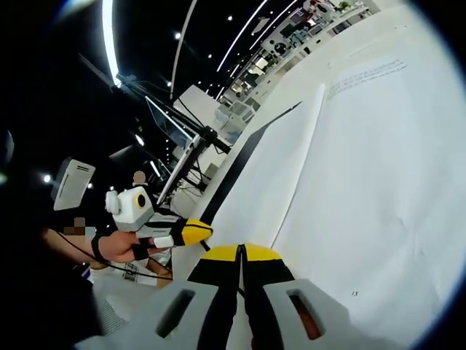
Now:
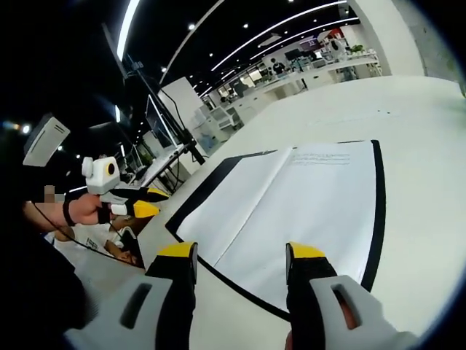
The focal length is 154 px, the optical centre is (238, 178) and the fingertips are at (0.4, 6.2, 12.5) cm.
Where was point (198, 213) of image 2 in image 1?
[228, 203]
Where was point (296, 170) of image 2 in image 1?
[344, 97]
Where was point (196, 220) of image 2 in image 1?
[226, 212]
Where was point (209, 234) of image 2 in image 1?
[245, 224]
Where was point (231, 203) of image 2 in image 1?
[268, 175]
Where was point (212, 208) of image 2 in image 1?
[245, 192]
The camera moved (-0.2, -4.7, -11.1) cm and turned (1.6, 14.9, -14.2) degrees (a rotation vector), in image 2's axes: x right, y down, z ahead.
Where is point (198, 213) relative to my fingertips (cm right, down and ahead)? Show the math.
Same point in image 1: (228, 203)
Lens distortion: too large to triangulate
Depth ≈ 35.7 cm
Right of the camera ≈ -9.8 cm
Down from the camera ≈ 8.4 cm
Offset = (right, down, depth) - fingertips = (-9.8, 8.4, 35.7) - (0.4, 6.2, 12.5) = (-10.2, 2.2, 23.2) cm
Between the fingers? no
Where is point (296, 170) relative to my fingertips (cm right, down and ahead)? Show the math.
Same point in image 1: (344, 97)
Lens distortion: too large to triangulate
Depth ≈ 27.2 cm
Right of the camera ≈ 10.7 cm
Down from the camera ≈ -1.4 cm
Offset = (right, down, depth) - fingertips = (10.7, -1.4, 27.2) - (0.4, 6.2, 12.5) = (10.3, -7.6, 14.7) cm
Between the fingers? no
